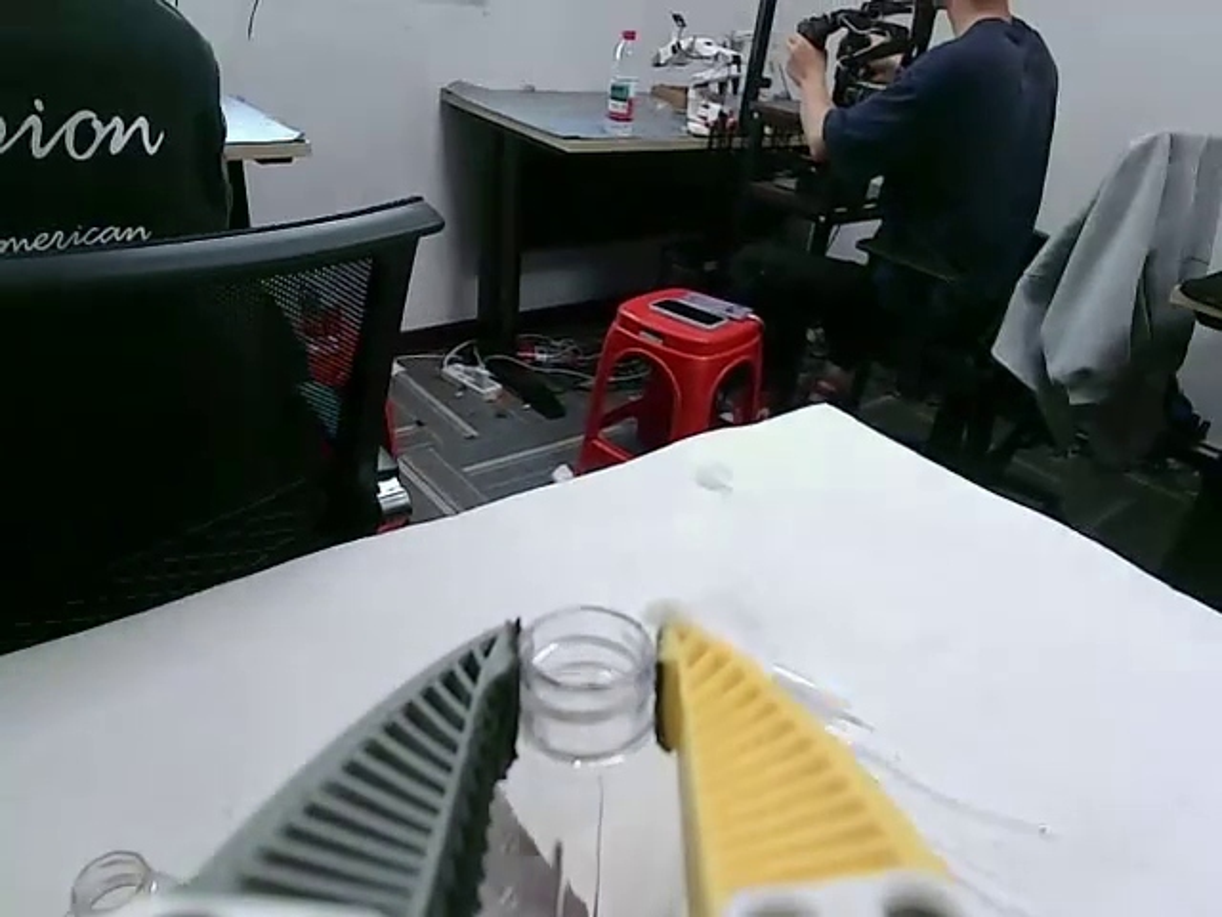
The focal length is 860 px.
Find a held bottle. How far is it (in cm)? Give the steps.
Position in the image: (589, 679)
Edge pixels: (522, 685), (653, 685)
Apparent size = 653 - 522 = 131 px
Physical size ≈ 2.0 cm
Depth = focal length × physical size / apparent size = 860 × 2.0 / 131 = 13.1 cm
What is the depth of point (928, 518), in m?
0.630
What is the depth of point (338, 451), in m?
0.726
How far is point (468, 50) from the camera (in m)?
2.156
